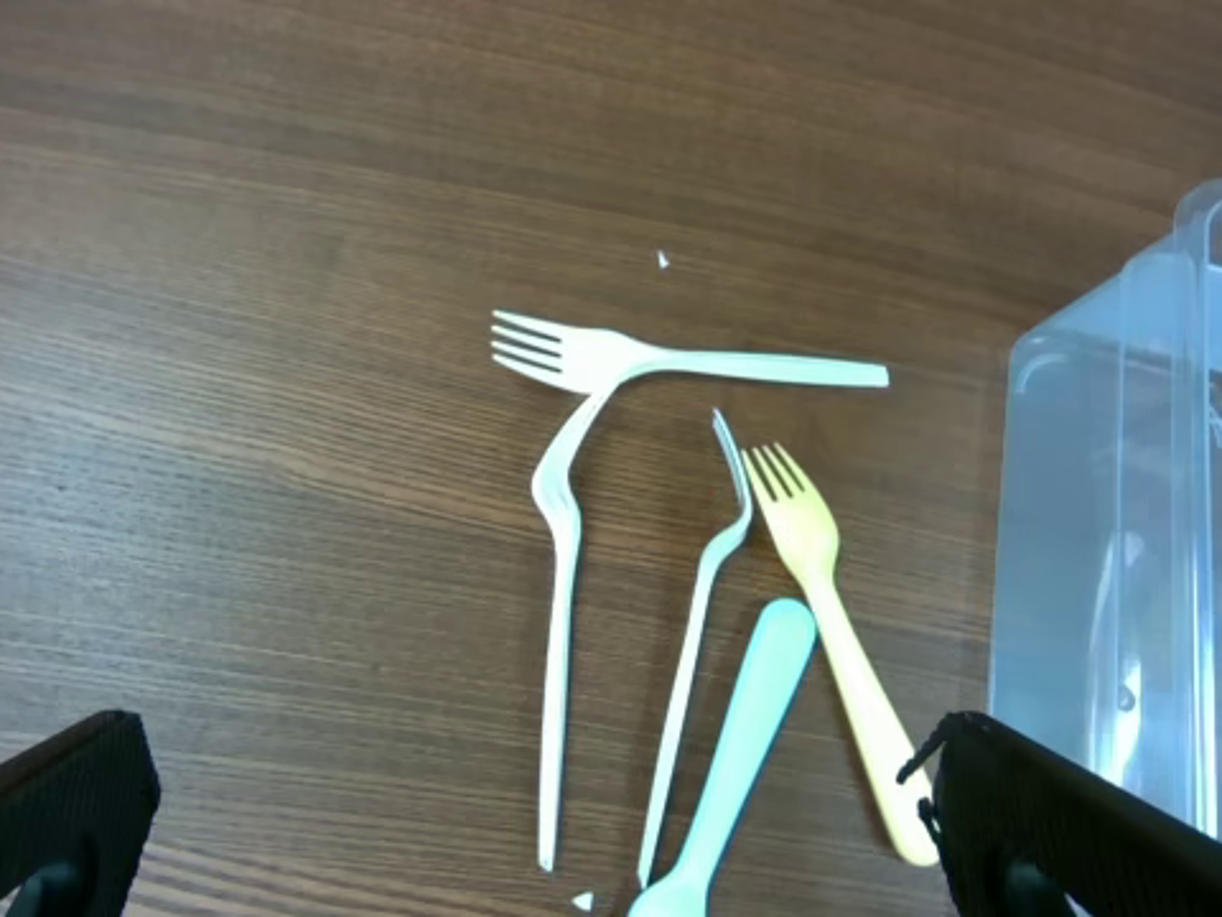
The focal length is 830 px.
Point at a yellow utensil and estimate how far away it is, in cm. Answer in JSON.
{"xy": [798, 518], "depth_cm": 31.5}
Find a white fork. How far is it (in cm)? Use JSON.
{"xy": [584, 360], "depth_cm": 32.4}
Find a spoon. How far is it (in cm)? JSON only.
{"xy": [787, 635], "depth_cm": 30.5}
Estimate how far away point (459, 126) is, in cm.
34.7
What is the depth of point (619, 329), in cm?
33.2
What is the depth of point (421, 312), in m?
0.322
